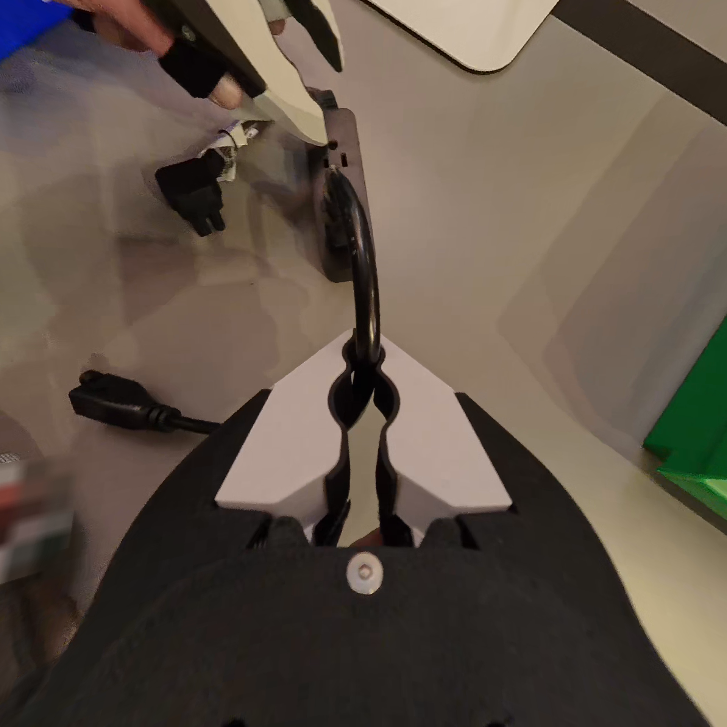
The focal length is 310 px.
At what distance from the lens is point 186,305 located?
0.229m

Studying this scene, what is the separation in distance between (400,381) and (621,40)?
0.367 m

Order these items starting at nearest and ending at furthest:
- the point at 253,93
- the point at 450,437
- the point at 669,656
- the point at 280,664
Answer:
the point at 280,664
the point at 450,437
the point at 253,93
the point at 669,656

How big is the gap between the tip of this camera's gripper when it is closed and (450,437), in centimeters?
8.3

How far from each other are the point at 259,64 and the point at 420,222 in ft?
0.436

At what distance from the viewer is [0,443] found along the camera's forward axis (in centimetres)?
21.8

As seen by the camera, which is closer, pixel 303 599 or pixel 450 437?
pixel 303 599

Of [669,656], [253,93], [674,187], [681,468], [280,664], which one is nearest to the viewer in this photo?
[280,664]

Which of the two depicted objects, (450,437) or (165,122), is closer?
(450,437)

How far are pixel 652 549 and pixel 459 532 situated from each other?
26.0 centimetres

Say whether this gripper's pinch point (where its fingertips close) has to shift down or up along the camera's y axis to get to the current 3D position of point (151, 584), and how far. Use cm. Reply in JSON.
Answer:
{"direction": "down", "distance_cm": 5.2}

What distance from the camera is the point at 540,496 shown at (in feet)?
0.216

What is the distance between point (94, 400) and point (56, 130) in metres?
0.222

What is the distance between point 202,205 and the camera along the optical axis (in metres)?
0.205

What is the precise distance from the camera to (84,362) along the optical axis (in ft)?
0.735

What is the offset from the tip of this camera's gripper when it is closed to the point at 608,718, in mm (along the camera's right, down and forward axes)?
(29, 58, -116)

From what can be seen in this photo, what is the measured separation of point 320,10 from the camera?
0.179 metres

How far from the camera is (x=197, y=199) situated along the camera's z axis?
201 millimetres

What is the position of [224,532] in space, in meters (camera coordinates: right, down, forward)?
(-0.027, 0.032, 0.058)

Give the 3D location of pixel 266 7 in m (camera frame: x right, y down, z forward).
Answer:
(-0.059, -0.218, 0.187)

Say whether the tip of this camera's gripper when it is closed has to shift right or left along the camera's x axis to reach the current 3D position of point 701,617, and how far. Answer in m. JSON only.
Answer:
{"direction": "right", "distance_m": 0.232}

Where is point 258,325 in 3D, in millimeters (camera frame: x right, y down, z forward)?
(-78, -28, 228)

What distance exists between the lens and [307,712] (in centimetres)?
3.7

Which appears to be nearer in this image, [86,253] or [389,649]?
[389,649]

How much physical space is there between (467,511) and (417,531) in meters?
0.017

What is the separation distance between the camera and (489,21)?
0.807ft

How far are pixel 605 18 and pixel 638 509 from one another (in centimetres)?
39.0
